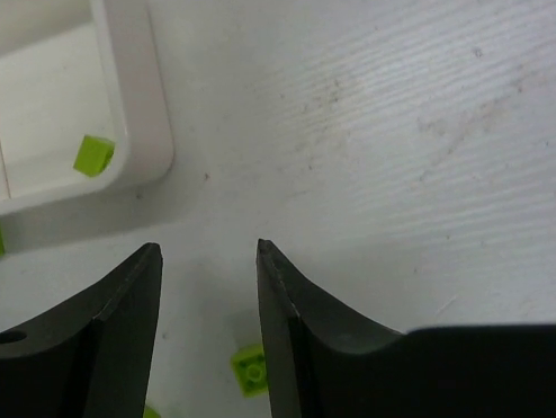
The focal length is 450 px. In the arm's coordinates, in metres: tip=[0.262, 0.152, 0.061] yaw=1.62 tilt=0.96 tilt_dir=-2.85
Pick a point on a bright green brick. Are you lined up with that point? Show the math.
Bright green brick: pixel (248, 362)
Spot straight below the gripper: (240, 243)
Offset right in the image ≈ 0.005 m
Offset up in the image ≈ -0.045 m
Image right, in the arm's axes = (cos(yaw), sin(yaw)) = (cos(1.62), sin(1.62)) = (-0.049, 0.999)
Image up, in the arm's axes = (-sin(yaw), cos(yaw)) = (-0.999, -0.049)
Move = offset right × image right + offset up × image up = 0.005 × (-0.049, 0.999) + (-0.045) × (-0.999, -0.049) = (0.045, 0.007) m
New position = tip + move = (0.262, 0.152) + (0.045, 0.007) = (0.307, 0.159) m
Length of the move = √(0.045² + 0.007²) = 0.046 m
Lined up (within 0.02 m)? 0.046 ≥ 0.02, so no
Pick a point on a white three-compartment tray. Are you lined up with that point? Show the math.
White three-compartment tray: pixel (12, 41)
Spot straight below the gripper: (240, 243)
Offset right in the image ≈ -0.110 m
Offset up in the image ≈ 0.097 m
Image right, in the arm's axes = (cos(yaw), sin(yaw)) = (cos(1.62), sin(1.62)) = (-0.049, 0.999)
Image up, in the arm's axes = (-sin(yaw), cos(yaw)) = (-0.999, -0.049)
Move = offset right × image right + offset up × image up = -0.110 × (-0.049, 0.999) + 0.097 × (-0.999, -0.049) = (-0.092, -0.115) m
New position = tip + move = (0.262, 0.152) + (-0.092, -0.115) = (0.170, 0.037) m
Length of the move = √((-0.092)² + (-0.115)²) = 0.147 m
Lined up (within 0.02 m)? 0.147 ≥ 0.02, so no
